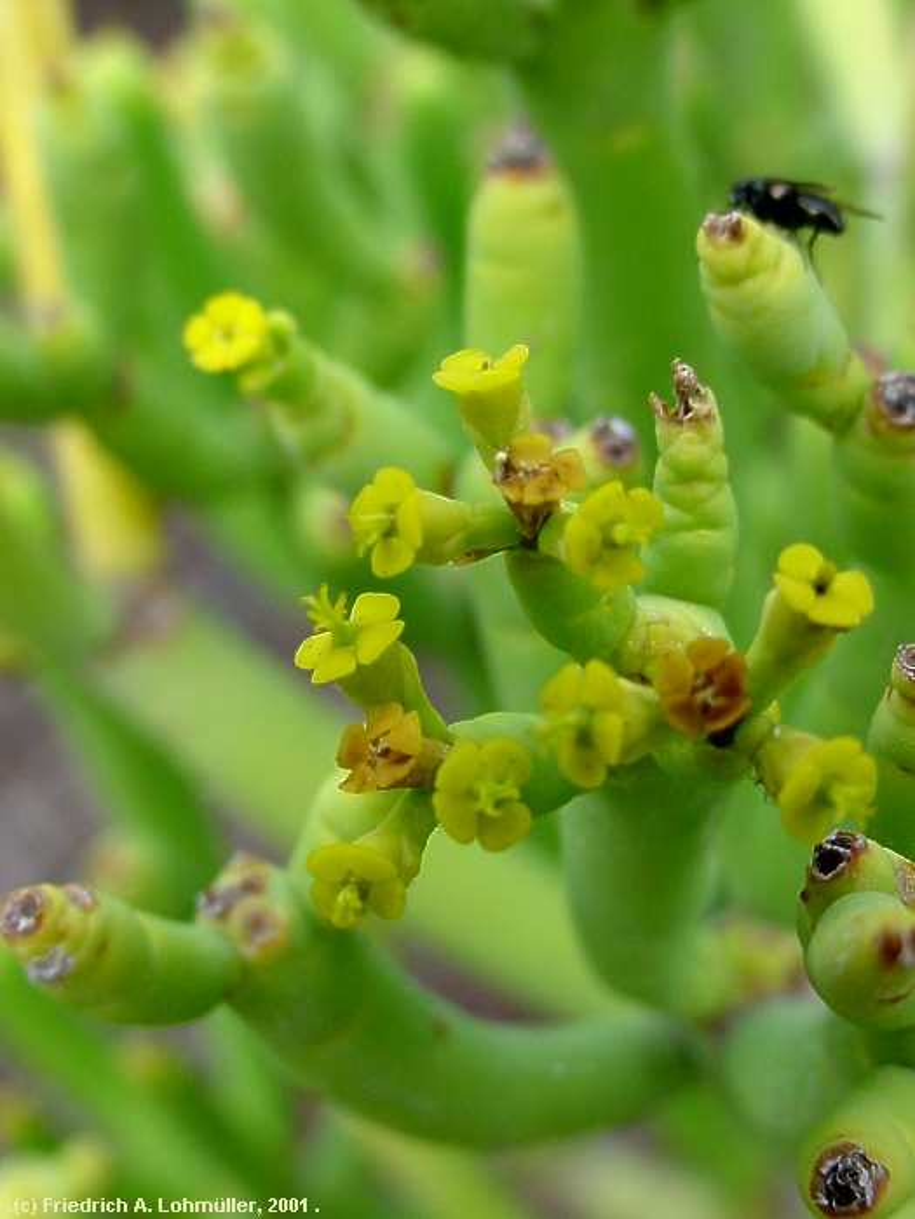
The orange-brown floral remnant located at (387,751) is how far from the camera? approximately 11.5 centimeters
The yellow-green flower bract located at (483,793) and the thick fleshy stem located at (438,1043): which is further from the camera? the thick fleshy stem
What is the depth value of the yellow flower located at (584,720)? approximately 11.4 centimeters
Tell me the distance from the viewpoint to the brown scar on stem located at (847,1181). approximately 11.6 centimeters
